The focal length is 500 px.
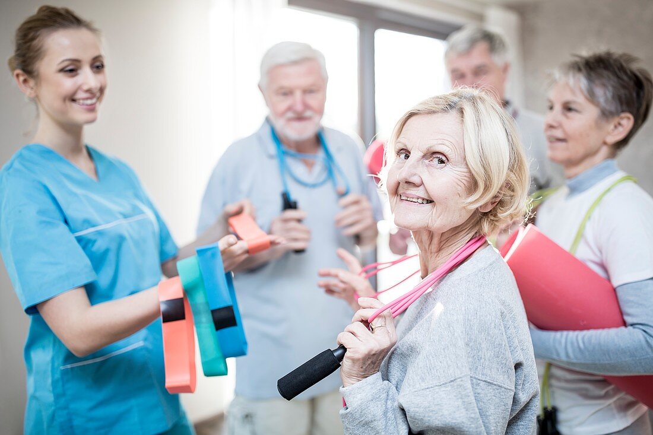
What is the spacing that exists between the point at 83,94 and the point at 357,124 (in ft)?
8.61

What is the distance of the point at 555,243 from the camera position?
51.4 inches

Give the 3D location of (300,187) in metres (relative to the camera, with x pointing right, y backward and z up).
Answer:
(-0.09, -1.79, 0.11)

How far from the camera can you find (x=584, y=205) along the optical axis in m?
1.40

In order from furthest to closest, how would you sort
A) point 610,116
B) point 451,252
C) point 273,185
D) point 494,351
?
point 273,185 → point 610,116 → point 451,252 → point 494,351

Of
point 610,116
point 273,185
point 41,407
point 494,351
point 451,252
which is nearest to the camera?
point 494,351

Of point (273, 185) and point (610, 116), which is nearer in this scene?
point (610, 116)

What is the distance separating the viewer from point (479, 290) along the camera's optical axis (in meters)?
0.89

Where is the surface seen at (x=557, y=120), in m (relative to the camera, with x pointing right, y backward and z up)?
(0.70, -1.52, 0.29)

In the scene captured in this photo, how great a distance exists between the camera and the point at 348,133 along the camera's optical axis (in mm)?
2033

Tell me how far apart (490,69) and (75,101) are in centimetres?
171

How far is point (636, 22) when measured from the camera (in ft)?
11.7

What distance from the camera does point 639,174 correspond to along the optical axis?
11.9 ft

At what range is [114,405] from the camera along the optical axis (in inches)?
49.4

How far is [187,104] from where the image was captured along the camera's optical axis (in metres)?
2.68

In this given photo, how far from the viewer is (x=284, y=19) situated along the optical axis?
276 cm

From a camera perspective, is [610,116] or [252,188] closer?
[610,116]

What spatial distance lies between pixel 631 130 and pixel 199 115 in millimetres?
2045

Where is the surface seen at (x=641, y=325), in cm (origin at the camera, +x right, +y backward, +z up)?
(74, -118, -25)

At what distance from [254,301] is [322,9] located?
2198mm

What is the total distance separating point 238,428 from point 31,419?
0.67 m

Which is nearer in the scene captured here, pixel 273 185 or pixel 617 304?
pixel 617 304

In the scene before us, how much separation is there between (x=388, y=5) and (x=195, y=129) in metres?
1.82
